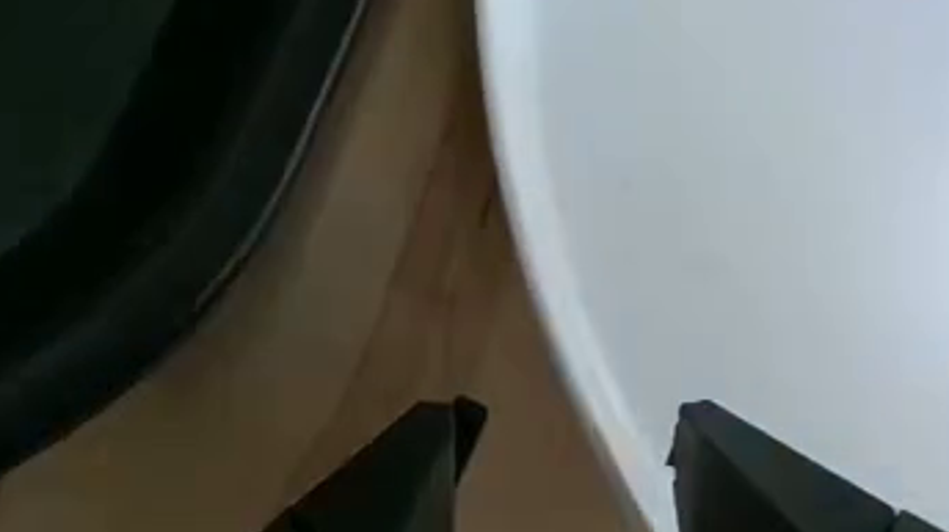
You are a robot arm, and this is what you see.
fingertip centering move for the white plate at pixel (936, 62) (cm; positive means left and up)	-8, 4
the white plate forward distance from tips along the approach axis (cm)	9
